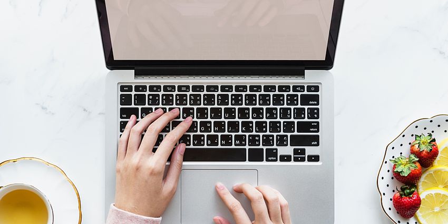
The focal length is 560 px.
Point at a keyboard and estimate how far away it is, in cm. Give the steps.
Location: (234, 118)
Opposite edges: (119, 104), (320, 129)
Apparent span = √((320 − 119)² + (129 − 104)²) = 203 px
Physical span ≈ 27.5 cm
Depth = focal length × physical span / apparent span = 560 × 27.5 / 203 = 75.9 cm
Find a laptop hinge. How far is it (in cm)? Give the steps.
Location: (220, 72)
Opposite edges: (134, 72), (303, 72)
Apparent span = 303 − 134 = 169 px
Physical span ≈ 23.1 cm
Depth = focal length × physical span / apparent span = 560 × 23.1 / 169 = 76.5 cm
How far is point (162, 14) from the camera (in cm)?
70.1
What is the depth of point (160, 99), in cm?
76.0
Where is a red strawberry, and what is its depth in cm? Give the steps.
Location: (407, 201)
Opposite edges: (405, 218), (408, 186)
Apparent span = √((408 − 405)² + (218 − 186)²) = 32 px
Physical span ≈ 4.5 cm
Depth = focal length × physical span / apparent span = 560 × 4.5 / 32 = 78.8 cm
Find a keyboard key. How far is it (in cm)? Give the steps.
Location: (215, 154)
Opposite edges: (184, 154), (245, 154)
Apparent span = 245 − 184 = 61 px
Physical span ≈ 8.3 cm
Depth = focal length × physical span / apparent span = 560 × 8.3 / 61 = 76.2 cm
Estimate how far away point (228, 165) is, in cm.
75.8
